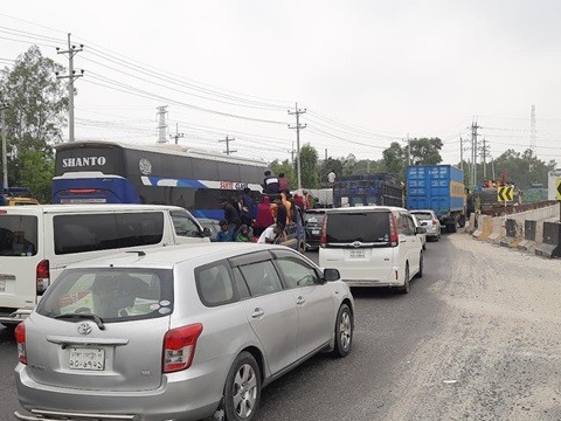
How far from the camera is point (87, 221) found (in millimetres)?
8592

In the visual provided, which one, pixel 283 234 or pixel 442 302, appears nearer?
pixel 442 302

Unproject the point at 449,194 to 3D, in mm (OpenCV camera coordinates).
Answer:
(8759, -819, 30054)

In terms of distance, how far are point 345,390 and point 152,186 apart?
13057 mm

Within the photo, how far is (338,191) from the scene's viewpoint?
82.2 feet

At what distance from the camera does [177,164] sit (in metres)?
19.1

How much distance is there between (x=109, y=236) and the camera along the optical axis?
9.03 metres

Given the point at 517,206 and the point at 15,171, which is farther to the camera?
the point at 15,171

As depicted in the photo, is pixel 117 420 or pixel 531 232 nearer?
pixel 117 420

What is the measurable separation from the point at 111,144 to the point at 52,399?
13.1 meters

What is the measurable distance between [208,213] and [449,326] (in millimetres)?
13118

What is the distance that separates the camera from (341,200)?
2481 cm

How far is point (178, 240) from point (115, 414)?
6606 millimetres

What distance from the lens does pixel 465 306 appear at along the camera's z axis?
10.2 meters

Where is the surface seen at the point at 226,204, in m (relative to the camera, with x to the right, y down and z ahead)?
(-1.55, -0.18, 16.44)

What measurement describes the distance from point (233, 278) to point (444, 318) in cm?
525

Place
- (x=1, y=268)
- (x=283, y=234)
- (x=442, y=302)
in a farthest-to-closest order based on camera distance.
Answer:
(x=283, y=234) → (x=442, y=302) → (x=1, y=268)

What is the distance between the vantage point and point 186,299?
4453 mm

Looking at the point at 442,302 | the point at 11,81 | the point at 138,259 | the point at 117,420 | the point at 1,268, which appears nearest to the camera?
the point at 117,420

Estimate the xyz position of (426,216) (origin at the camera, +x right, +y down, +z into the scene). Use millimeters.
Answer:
(6576, 290, 26182)

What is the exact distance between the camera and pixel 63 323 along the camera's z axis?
4.49m

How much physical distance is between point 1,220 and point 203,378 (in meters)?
5.08

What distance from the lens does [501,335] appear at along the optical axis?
8.07m
